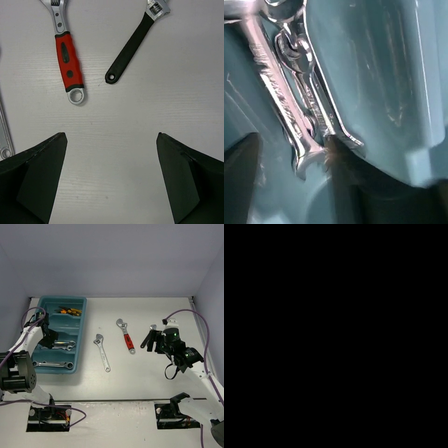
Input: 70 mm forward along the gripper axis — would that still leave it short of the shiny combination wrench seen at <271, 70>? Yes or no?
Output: no
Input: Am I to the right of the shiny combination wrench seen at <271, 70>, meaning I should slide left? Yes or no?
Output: yes
